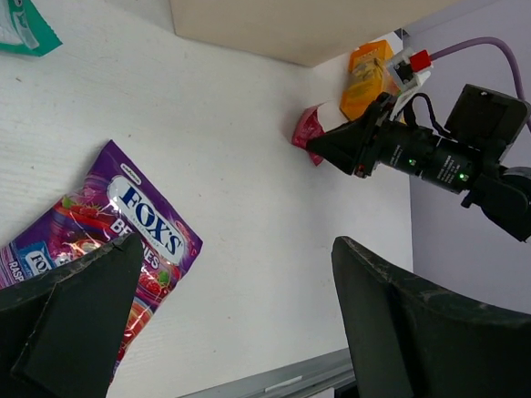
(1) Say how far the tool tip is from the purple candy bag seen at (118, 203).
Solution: 16.7cm
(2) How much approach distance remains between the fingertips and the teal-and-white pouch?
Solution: 17.4cm
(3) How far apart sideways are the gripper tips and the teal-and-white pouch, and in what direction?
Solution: Left 16.9cm
